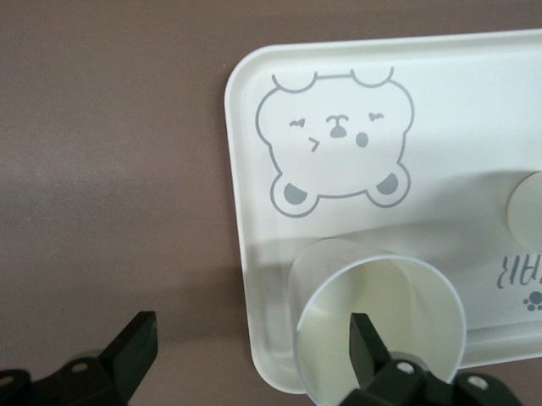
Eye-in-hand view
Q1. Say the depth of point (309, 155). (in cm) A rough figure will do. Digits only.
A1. 21

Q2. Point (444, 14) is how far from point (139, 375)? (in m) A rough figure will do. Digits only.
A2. 0.27

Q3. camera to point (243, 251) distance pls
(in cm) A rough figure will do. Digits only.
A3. 21

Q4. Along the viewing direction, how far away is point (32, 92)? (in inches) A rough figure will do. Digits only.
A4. 8

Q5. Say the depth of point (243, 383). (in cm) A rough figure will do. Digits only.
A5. 23

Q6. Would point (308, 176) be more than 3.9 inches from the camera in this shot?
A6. Yes.

